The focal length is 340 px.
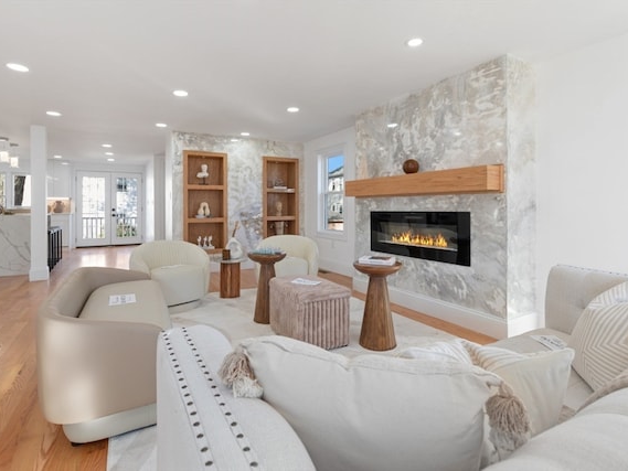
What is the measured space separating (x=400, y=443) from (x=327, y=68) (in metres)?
3.34

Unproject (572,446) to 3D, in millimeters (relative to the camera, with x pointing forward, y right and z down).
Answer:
(489, 359, 293)

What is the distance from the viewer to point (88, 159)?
30.0 feet

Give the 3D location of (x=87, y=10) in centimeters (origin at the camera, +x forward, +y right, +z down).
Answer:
(229, -155, -154)

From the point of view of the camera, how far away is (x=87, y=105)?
4292 millimetres

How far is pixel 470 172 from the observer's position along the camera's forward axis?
10.4 ft

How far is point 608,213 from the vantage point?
2868 millimetres

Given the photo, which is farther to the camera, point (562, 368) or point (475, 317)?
point (475, 317)

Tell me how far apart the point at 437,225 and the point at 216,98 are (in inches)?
117

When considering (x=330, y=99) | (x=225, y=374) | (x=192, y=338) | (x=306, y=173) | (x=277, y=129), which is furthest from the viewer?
(x=306, y=173)

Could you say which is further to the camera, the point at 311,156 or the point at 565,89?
the point at 311,156

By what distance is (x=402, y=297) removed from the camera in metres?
4.11

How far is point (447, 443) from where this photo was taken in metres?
0.60

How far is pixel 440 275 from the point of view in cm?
371

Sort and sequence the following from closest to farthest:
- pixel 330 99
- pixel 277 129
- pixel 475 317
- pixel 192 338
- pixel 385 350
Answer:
pixel 192 338 < pixel 385 350 < pixel 475 317 < pixel 330 99 < pixel 277 129

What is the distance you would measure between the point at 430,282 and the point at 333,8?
2.79 meters

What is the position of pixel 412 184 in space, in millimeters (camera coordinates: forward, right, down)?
(3752, 1061, -551)

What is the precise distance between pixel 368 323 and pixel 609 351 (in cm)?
170

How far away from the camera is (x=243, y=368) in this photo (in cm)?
70

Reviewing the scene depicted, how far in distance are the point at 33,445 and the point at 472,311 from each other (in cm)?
341

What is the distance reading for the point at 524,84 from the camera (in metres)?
3.23

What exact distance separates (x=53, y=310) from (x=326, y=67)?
2920 millimetres
